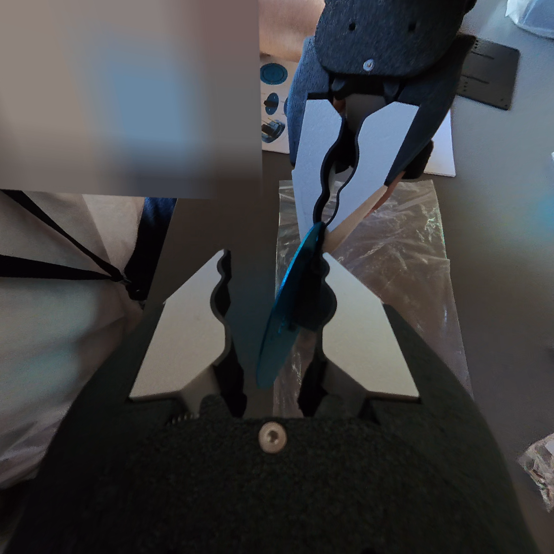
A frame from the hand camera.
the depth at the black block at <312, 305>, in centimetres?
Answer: The depth is 15.7 centimetres.
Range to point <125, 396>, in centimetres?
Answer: Close to 6.1 centimetres.
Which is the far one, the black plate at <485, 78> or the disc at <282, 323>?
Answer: I'd go with the black plate.
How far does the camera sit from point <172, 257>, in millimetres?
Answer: 237 millimetres or so.
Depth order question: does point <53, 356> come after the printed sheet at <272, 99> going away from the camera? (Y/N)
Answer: N
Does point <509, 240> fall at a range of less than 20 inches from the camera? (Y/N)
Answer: Y
